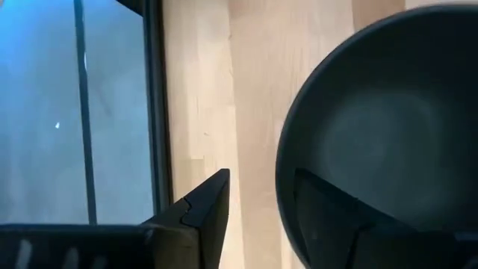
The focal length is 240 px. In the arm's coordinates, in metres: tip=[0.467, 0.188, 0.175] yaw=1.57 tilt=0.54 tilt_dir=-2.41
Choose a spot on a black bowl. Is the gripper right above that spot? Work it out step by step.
Black bowl: pixel (388, 134)
Going straight down, the gripper lands at: (286, 168)
Offset right in the image ~ 0.067 m
Offset up in the image ~ 0.023 m
Image right, in the arm's axes = (cos(yaw), sin(yaw)) = (cos(1.57), sin(1.57)) = (0.001, 1.000)
Image up, in the arm's axes = (-sin(yaw), cos(yaw)) = (-1.000, 0.001)
Move = offset right * image right + offset up * image up = 0.067 * (0.001, 1.000) + 0.023 * (-1.000, 0.001) = (-0.023, 0.067) m
New position = tip + move = (0.467, 0.188) + (-0.023, 0.067) = (0.444, 0.255) m
Length of the move = sqrt((-0.023)**2 + 0.067**2) = 0.071 m
Lined up (within 0.02 m)? 0.071 >= 0.02, so no
